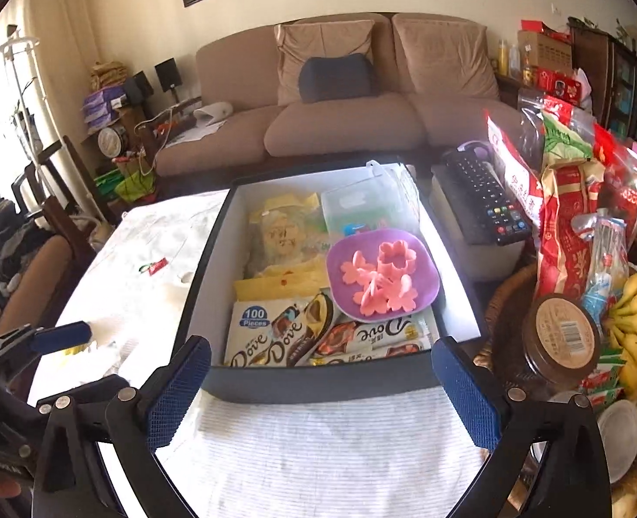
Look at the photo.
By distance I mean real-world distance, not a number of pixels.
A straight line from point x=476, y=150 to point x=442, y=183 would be 0.111 meters long.
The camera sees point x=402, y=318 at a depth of 0.295 meters.
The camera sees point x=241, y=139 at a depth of 1.021 meters.
